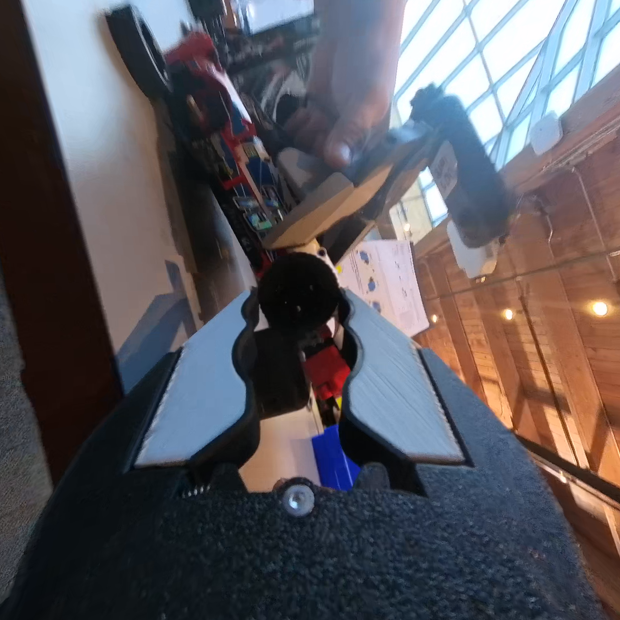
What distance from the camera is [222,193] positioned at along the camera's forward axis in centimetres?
19.0

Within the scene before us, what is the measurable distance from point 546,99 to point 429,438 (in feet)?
19.904

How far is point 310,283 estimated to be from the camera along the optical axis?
0.477ft

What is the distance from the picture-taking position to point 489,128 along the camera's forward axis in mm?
5046

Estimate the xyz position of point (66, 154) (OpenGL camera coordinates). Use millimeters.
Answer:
(-86, 55, -99)

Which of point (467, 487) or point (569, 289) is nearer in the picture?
point (467, 487)

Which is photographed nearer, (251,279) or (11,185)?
(11,185)

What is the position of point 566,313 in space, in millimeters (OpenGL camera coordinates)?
(2824, -51, -3250)

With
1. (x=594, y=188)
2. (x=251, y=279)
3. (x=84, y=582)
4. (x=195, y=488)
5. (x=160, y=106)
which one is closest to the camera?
(x=84, y=582)

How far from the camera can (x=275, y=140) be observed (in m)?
0.214

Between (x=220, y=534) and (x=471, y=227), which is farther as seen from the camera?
(x=471, y=227)

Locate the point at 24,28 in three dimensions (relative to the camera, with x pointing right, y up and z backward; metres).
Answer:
(-0.099, 0.097, -0.097)

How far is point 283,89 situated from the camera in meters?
0.625

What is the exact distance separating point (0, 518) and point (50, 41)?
88.9 centimetres

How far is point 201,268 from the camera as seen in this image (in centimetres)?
20.0

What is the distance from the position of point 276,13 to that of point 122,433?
0.888m

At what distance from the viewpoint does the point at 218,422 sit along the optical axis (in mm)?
68

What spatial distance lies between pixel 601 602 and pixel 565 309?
3265 millimetres

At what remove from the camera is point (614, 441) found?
3135mm

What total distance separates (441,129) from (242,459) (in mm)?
248

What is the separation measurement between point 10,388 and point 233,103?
86.5 centimetres

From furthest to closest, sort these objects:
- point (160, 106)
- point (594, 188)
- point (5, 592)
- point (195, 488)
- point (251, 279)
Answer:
point (594, 188) → point (5, 592) → point (251, 279) → point (160, 106) → point (195, 488)

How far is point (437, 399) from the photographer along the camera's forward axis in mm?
77
